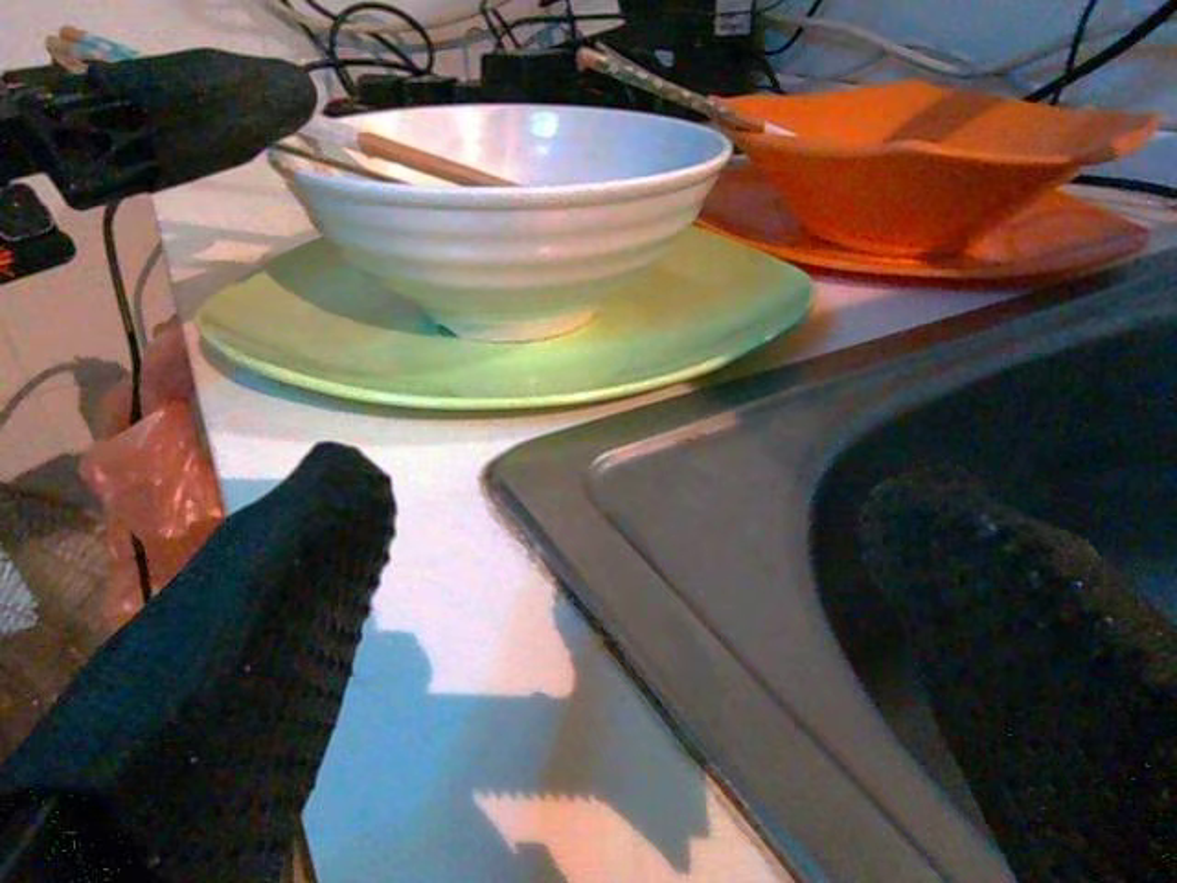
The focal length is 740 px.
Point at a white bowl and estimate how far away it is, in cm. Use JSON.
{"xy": [501, 262], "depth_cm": 22.1}
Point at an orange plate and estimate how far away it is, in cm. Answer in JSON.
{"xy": [1063, 234], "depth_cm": 33.1}
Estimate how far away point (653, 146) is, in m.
0.299
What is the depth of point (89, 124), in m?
0.171
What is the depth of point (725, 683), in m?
0.144
